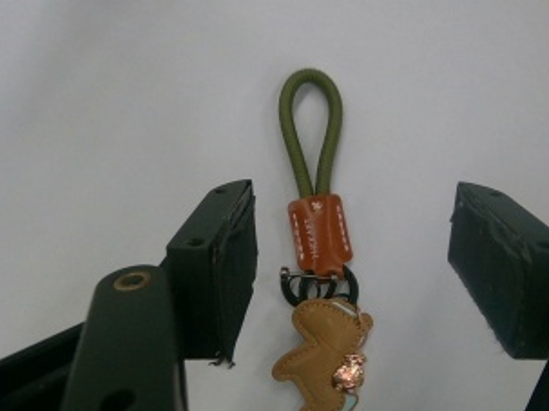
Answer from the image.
Query: Which is the more faraway one, the strap at x=307, y=76 or the tan leather charm at x=323, y=363?
Result: The strap.
Query: Do you know how wide the strap at x=307, y=76 is?
Result: 28 millimeters.
